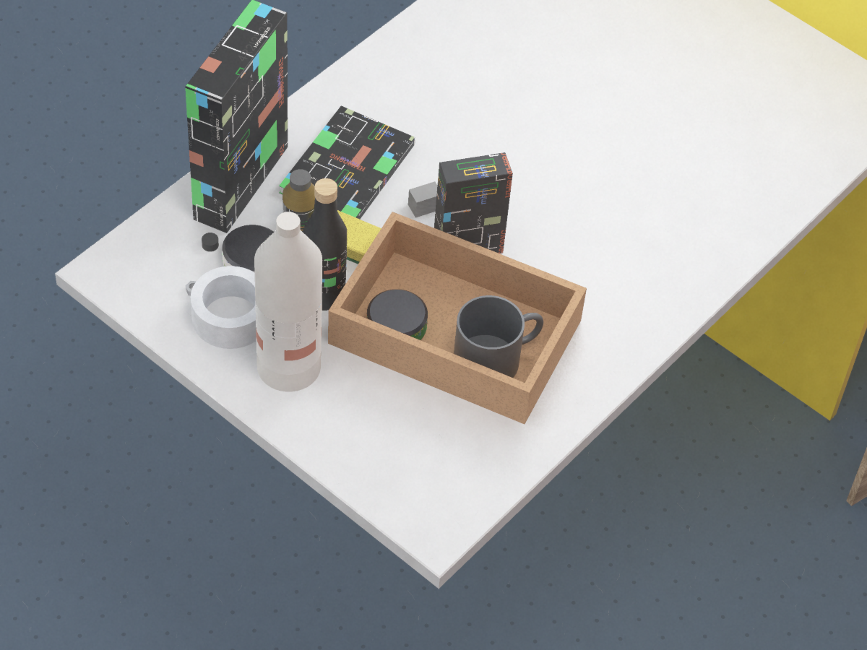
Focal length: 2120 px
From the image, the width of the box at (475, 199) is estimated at 0.10m.
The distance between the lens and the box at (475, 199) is 2.95m.
